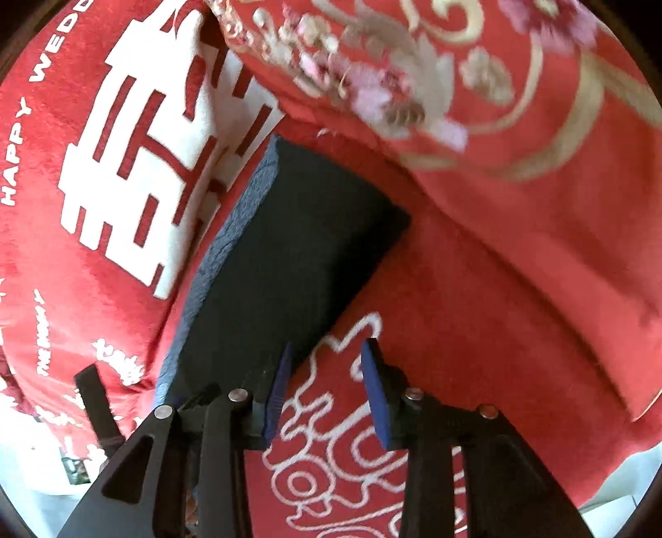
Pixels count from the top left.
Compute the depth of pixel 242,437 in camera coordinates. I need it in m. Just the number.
0.066
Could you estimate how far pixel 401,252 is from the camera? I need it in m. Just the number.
0.137
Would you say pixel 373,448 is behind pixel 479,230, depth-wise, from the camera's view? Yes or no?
Yes.
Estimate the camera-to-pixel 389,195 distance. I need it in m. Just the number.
0.147
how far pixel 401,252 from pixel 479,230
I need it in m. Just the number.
0.048
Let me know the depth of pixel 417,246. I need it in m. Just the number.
0.131
